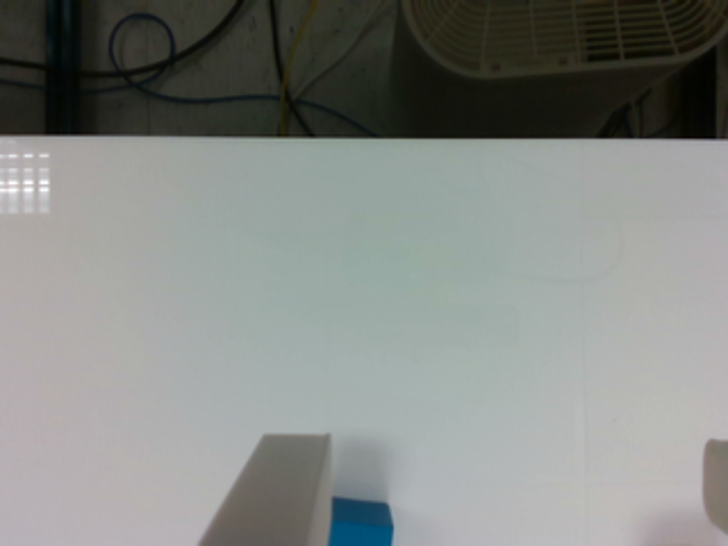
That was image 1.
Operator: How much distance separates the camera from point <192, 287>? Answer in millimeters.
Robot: 316
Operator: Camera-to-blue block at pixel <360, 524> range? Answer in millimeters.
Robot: 291
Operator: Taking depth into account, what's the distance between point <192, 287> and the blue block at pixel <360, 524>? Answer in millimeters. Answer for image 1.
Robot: 126
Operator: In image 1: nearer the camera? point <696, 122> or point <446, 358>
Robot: point <446, 358>
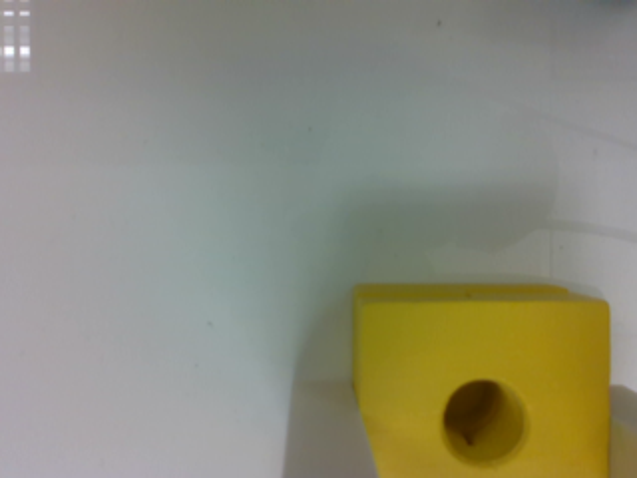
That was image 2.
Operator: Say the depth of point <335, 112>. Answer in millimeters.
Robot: 150
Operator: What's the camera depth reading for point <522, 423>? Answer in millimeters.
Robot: 125
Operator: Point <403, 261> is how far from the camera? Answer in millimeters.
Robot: 152
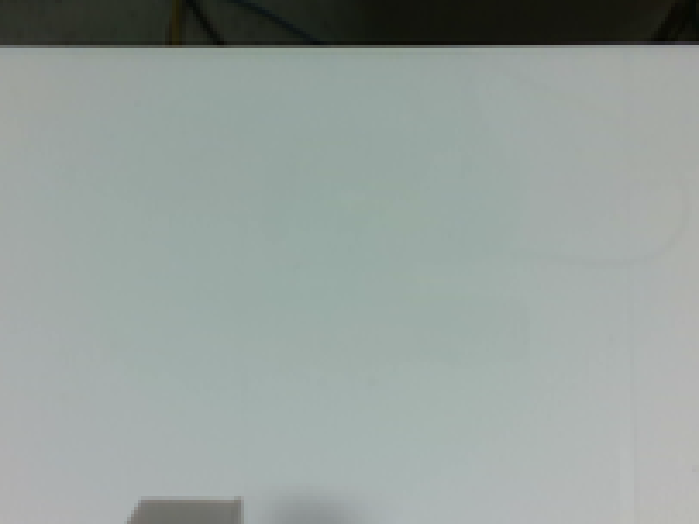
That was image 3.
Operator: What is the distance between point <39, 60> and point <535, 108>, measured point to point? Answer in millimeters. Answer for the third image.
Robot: 149
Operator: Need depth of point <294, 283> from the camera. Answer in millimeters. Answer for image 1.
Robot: 316
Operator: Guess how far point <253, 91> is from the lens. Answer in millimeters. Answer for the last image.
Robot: 315
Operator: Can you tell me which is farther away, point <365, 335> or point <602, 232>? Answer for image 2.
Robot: point <602, 232>
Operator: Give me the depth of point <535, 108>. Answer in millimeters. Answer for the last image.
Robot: 319
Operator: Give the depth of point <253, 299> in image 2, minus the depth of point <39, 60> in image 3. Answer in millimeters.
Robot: -160
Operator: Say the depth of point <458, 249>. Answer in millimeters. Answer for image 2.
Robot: 152
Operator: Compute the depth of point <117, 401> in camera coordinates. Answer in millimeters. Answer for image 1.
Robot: 317
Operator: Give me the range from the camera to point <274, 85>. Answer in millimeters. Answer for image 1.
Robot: 1266
